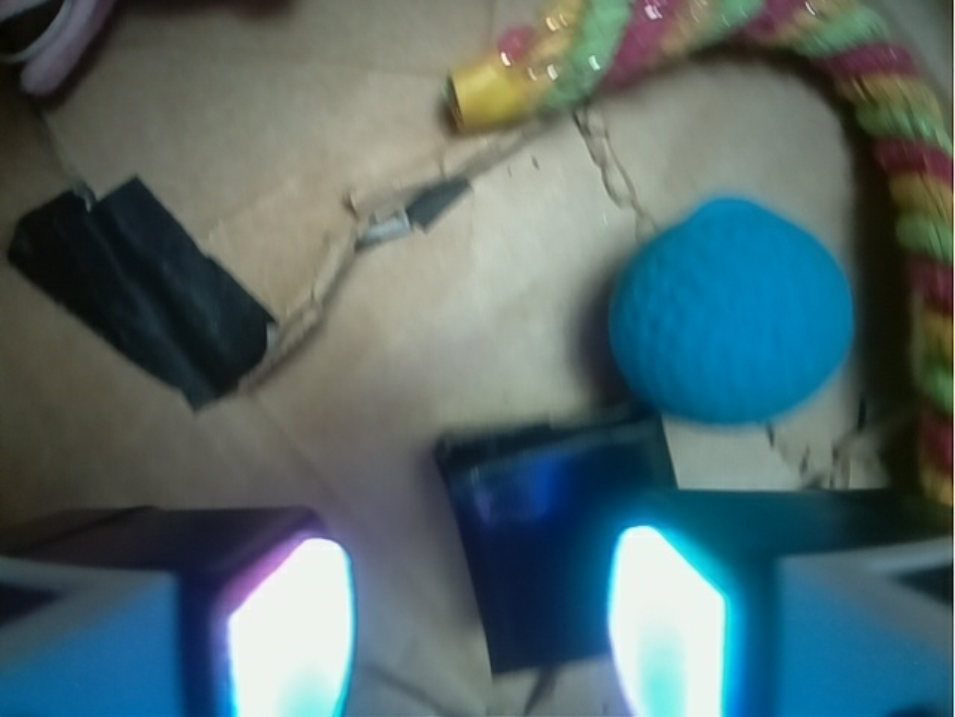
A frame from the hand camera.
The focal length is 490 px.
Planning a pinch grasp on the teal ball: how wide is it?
around 0.040 metres

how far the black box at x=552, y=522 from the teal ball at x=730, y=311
around 0.046 metres

